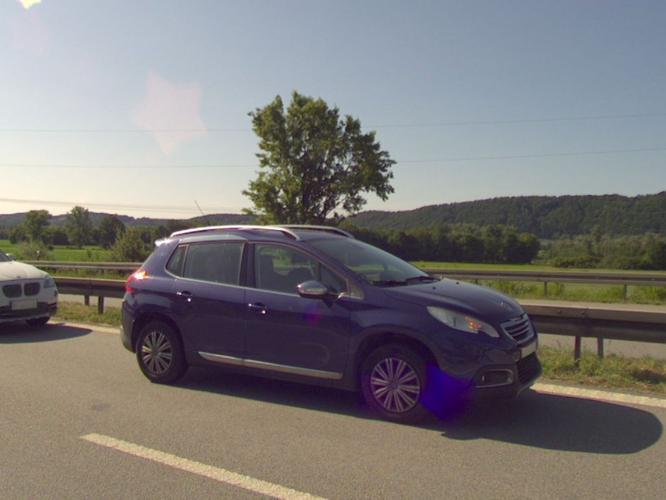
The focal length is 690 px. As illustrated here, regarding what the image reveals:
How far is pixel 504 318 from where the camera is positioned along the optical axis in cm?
556

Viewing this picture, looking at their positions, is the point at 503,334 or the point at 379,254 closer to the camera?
the point at 503,334

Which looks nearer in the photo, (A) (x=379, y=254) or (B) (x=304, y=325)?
(B) (x=304, y=325)

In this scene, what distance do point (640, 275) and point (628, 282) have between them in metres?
0.34

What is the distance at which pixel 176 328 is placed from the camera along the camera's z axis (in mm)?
6653

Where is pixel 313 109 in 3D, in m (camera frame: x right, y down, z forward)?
(-0.88, -5.94, 29.97)

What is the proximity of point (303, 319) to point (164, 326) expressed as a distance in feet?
5.29

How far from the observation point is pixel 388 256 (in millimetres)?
6729

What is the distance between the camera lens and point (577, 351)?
8.59 m

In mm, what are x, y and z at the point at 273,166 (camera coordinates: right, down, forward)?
(-2840, -3817, 32232)

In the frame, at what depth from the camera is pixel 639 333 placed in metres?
7.23

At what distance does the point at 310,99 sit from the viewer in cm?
3211

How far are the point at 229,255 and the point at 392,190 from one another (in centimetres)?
2289

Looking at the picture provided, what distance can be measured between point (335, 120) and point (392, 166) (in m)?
3.32

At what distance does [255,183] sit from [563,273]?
1378cm

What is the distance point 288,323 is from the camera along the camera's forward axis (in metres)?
5.93

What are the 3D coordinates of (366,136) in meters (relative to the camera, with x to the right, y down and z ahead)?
(1.39, -4.88, 30.74)

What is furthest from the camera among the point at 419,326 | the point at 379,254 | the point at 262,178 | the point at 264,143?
the point at 264,143

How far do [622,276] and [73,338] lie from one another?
50.3 feet

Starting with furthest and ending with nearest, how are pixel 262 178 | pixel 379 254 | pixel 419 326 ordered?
pixel 262 178
pixel 379 254
pixel 419 326

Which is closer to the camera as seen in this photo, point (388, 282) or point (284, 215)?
point (388, 282)

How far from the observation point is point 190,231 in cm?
690

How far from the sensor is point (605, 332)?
7342mm
